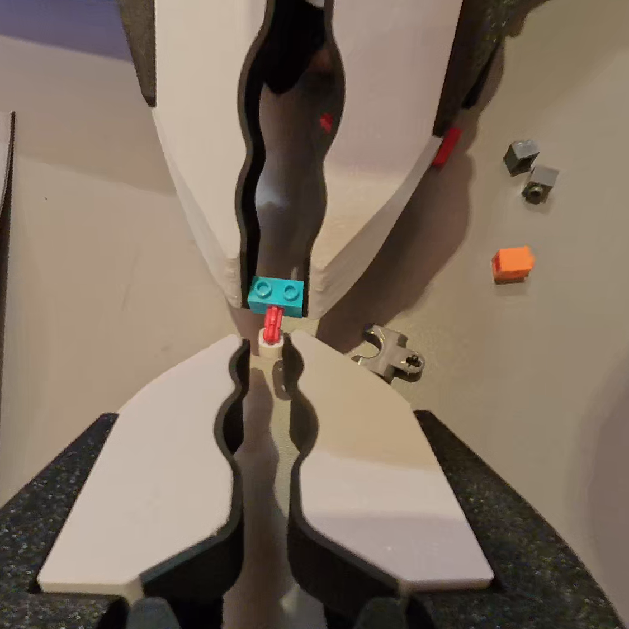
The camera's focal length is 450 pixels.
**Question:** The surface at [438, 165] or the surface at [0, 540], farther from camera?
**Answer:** surface at [438, 165]

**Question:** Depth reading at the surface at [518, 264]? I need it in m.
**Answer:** 0.162

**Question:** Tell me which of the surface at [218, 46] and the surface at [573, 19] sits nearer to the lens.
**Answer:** surface at [218, 46]

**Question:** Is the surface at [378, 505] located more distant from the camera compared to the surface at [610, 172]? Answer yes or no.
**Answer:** no

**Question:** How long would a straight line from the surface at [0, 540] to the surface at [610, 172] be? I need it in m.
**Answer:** 0.210

